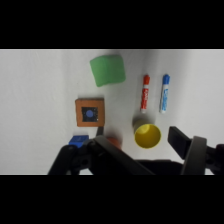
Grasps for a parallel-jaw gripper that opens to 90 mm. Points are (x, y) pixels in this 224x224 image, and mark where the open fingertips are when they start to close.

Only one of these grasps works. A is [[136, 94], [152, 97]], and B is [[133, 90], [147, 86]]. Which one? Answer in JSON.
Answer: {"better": "A", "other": "finger_hits_object"}

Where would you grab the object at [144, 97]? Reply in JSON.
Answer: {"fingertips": [[138, 94], [150, 94]]}

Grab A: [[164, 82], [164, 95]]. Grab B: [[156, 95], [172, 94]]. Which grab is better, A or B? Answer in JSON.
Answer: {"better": "B", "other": "too_narrow"}

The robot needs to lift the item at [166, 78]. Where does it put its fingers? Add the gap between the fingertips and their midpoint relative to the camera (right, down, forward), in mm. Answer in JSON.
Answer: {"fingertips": [[158, 94], [170, 94]], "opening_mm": 43, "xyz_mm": [178, -65, 412]}

